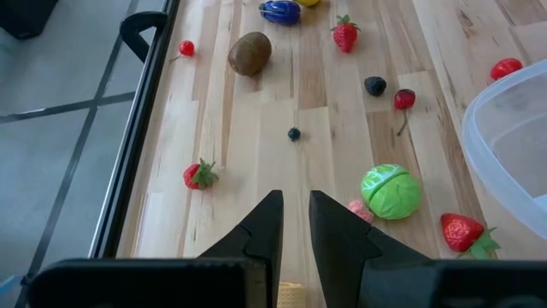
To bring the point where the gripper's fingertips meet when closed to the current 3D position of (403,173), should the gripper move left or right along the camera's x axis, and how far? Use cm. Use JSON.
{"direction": "right", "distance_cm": 10.9}

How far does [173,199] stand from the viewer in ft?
1.16

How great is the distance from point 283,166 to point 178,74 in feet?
0.85

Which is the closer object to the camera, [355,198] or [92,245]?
[355,198]

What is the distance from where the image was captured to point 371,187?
0.26m

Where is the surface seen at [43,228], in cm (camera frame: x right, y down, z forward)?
(-131.1, 40.6, 154.3)

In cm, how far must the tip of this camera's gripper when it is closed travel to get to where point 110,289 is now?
8.0

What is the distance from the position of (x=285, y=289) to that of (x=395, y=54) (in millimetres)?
310

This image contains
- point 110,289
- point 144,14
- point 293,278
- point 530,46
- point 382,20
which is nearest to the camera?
point 110,289

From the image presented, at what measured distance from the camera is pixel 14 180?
179.5cm

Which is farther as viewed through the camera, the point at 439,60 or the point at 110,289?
the point at 439,60

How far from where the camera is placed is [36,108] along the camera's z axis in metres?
2.09

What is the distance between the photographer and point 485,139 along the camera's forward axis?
280 mm

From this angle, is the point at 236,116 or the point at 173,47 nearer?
the point at 236,116

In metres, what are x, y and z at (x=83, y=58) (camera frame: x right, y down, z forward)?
(-1.550, -0.791, 2.207)

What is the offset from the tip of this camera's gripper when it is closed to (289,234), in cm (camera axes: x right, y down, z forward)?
(0.4, 6.3, 18.3)

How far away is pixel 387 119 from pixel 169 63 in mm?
369

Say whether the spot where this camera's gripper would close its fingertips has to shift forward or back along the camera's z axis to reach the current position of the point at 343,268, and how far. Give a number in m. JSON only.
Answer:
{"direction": "back", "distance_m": 0.040}

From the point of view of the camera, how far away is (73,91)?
2045 mm

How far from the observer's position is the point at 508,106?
11.33 inches

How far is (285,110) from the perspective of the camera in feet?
1.20

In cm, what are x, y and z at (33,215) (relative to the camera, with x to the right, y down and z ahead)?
(-142.3, 34.3, 161.1)

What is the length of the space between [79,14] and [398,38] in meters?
3.21

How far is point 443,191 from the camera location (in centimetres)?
27.0

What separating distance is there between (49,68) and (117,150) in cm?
132.7

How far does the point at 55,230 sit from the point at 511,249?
6.342 ft

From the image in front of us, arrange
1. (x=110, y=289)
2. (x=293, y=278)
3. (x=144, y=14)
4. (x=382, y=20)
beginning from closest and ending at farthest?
(x=110, y=289) < (x=293, y=278) < (x=382, y=20) < (x=144, y=14)
